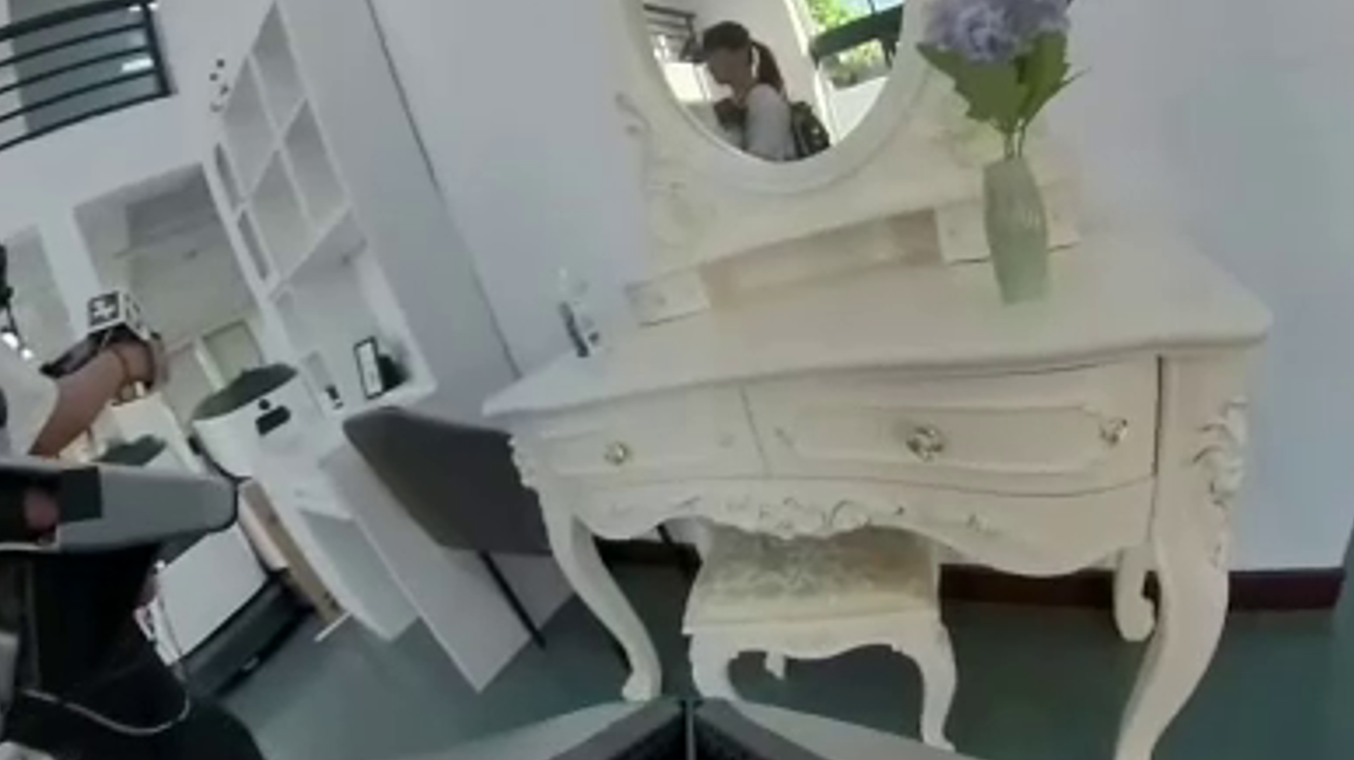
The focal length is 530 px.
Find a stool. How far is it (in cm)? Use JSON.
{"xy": [816, 593], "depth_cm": 68.1}
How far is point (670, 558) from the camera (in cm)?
152.1
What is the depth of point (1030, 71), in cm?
31.3
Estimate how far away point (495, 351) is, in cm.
140.3
